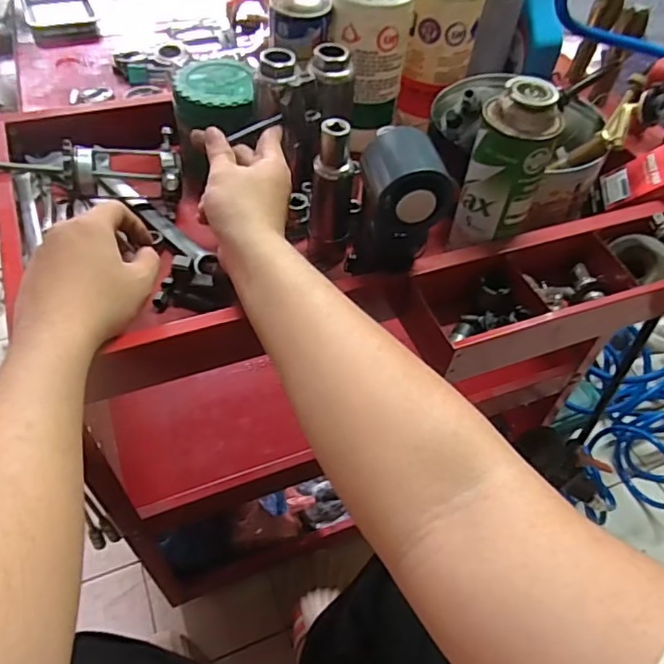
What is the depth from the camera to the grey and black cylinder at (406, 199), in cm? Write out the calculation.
Edges: (409, 126), (399, 271)
True size across the line of sight ≈ 11.5 cm
Apparent size = √((409 − 399)² + (271 − 126)²) = 145 px
Focal length ≈ 570 px
Distance from the camera = focal length × true size ÷ apparent size = 570 × 11.5 ÷ 145 = 45.2 cm
